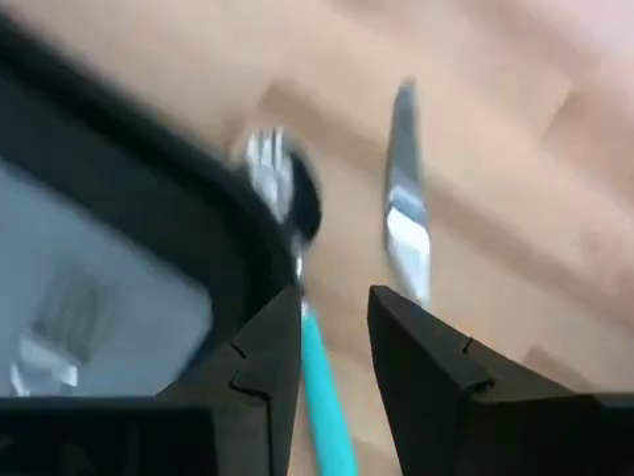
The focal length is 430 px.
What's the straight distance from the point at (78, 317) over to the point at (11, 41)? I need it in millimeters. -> 121 millimeters
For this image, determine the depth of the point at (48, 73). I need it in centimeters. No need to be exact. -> 18 centimeters
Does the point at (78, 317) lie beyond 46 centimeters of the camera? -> no
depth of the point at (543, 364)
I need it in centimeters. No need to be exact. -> 24 centimeters
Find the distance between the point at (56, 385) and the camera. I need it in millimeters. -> 190 millimeters
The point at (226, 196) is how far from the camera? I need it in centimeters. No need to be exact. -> 19 centimeters
